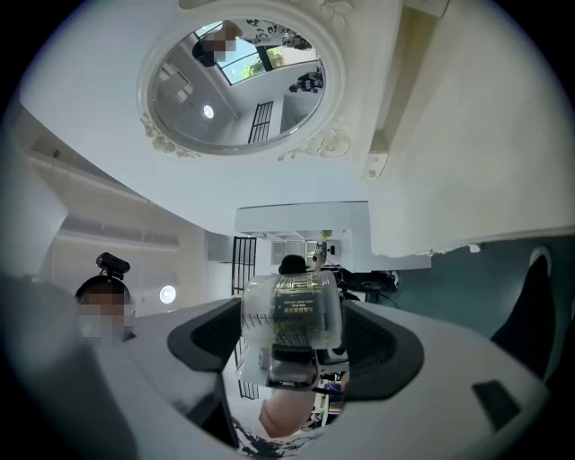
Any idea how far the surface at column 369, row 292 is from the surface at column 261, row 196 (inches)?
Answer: Close to 74.8 inches.
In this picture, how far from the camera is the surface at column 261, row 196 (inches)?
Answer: It's 39.5 inches away.
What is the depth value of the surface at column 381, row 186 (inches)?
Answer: Depth: 17.7 inches.
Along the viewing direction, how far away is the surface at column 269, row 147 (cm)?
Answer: 48.0 centimetres or so.
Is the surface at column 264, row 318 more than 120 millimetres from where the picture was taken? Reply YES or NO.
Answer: NO
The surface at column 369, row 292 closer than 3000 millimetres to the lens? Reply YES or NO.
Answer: YES
